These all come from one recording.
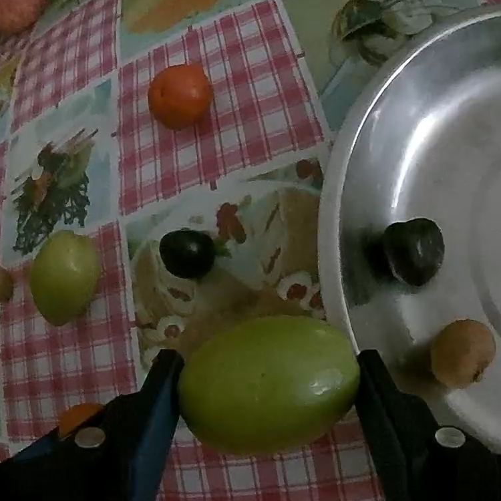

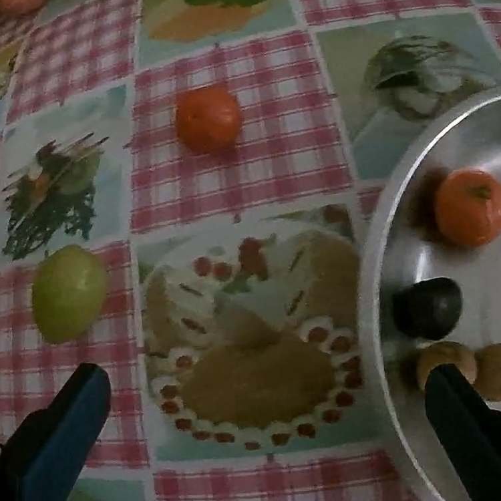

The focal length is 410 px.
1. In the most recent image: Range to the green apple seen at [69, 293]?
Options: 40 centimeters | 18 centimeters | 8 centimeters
18 centimeters
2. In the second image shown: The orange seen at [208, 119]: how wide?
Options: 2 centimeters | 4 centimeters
4 centimeters
